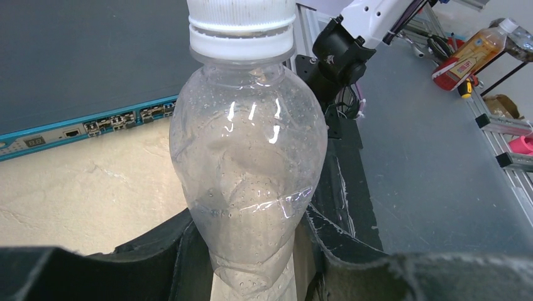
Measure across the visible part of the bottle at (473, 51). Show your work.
Actual size ≈ 6.9 cm
Endpoints: (466, 42), (484, 64)
Size in the image = √((484 − 466)² + (64 − 42)²) = 28 px
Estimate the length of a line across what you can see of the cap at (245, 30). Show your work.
Actual size ≈ 2.8 cm
Endpoints: (190, 30), (292, 30)
Size in the image = 292 − 190 = 102 px
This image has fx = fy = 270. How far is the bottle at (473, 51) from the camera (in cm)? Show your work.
Distance = focal length × actual size ÷ size in the image = 270 × 6.9 ÷ 28 = 66.5 cm
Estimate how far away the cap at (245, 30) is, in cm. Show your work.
Distance = focal length × actual size ÷ size in the image = 270 × 2.8 ÷ 102 = 7.4 cm
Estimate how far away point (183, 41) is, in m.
0.429
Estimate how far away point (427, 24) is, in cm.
88.6
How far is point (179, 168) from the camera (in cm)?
9.2
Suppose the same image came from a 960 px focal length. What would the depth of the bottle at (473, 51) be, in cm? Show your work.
Distance = focal length × actual size ÷ size in the image = 960 × 6.9 ÷ 28 = 236.6 cm
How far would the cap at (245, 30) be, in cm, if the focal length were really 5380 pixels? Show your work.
Distance = focal length × actual size ÷ size in the image = 5380 × 2.8 ÷ 102 = 147.7 cm
